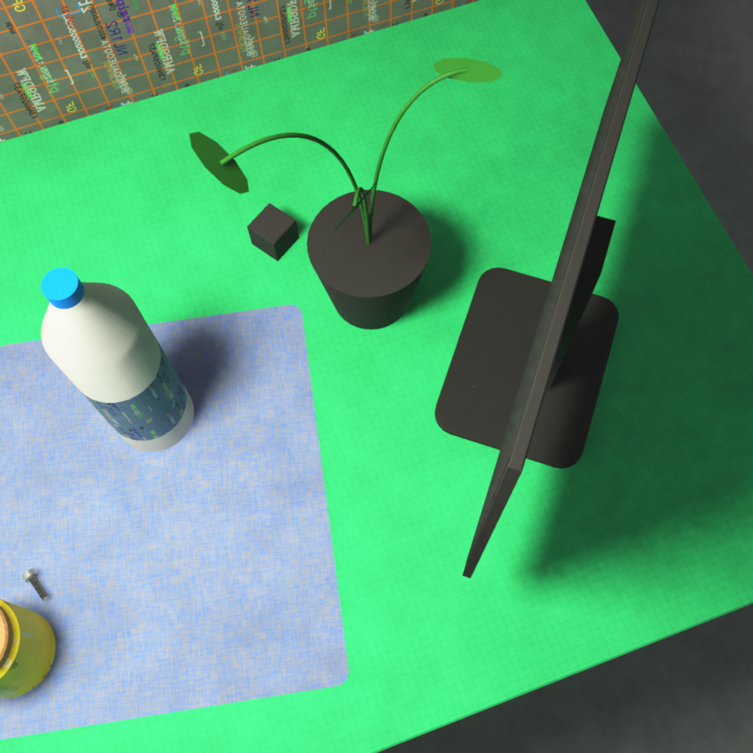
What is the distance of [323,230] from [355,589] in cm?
38.5

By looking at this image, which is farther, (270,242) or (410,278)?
(270,242)

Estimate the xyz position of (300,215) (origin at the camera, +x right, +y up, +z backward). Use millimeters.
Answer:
(-96, 201, -1097)

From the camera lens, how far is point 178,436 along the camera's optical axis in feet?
3.19

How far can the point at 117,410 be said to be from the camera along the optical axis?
858 millimetres

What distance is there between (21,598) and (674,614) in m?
0.68

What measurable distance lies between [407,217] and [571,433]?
298 millimetres

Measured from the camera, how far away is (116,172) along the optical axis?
112.7 centimetres

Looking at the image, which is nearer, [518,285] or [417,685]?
[417,685]

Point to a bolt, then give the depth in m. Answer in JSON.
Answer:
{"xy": [35, 583], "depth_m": 0.917}

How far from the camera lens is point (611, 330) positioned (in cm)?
101.8

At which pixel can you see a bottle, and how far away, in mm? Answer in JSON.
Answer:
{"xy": [114, 361], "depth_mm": 769}

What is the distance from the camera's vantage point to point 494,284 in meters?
1.04

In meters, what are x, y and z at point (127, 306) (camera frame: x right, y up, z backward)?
(-0.220, 0.062, -0.777)

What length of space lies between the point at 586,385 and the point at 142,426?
0.49 metres

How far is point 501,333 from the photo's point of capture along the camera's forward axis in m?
1.02

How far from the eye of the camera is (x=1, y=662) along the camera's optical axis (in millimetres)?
789

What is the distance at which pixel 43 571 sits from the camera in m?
0.93

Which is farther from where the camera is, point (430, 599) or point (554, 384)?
point (554, 384)
